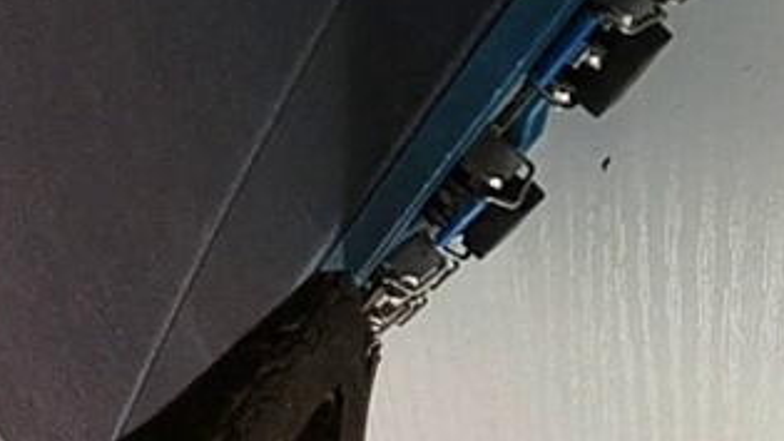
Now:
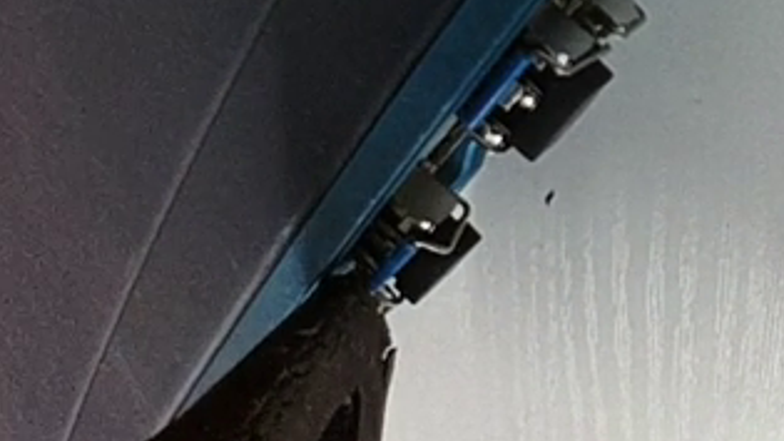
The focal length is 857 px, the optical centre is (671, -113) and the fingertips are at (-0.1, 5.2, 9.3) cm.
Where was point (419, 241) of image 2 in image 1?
[488, 196]
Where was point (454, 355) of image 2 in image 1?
[510, 318]
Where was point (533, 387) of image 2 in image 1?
[587, 349]
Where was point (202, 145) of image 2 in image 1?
[283, 110]
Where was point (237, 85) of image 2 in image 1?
[320, 49]
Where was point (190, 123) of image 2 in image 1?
[271, 88]
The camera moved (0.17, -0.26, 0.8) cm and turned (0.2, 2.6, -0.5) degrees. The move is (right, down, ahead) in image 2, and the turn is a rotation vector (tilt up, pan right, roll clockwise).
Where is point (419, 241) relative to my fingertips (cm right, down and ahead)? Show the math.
Match in image 1: (488, 196)
Lens distortion: too large to triangulate
Depth by eye: about 8.8 cm
Right of the camera: about -2.8 cm
Down from the camera: about 4.0 cm
From the fingertips = (right, down, depth) - fingertips = (-2.8, 4.0, 8.8) - (-0.1, 5.2, 9.3) = (-2.7, -1.2, -0.5) cm
Between the fingers? maybe
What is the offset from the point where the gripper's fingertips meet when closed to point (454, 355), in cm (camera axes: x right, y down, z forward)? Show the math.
Match in image 1: (510, 318)
Lens distortion: too large to triangulate
Depth by eye: about 13.1 cm
Right of the camera: about -3.8 cm
Down from the camera: about 8.2 cm
From the fingertips = (right, down, depth) - fingertips = (-3.8, 8.2, 13.1) - (-0.1, 5.2, 9.3) = (-3.7, 3.0, 3.8) cm
Between the fingers? no
